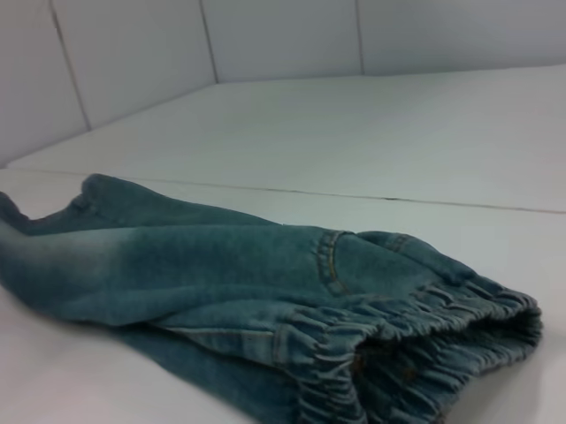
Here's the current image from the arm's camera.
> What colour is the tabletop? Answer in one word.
White
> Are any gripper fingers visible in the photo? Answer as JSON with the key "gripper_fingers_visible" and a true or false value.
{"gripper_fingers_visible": false}
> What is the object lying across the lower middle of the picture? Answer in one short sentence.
It is a denim garment with a gathered elastic waistband.
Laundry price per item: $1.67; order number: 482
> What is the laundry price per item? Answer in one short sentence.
The laundry price per item is $1.67.
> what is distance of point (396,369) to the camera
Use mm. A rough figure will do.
261
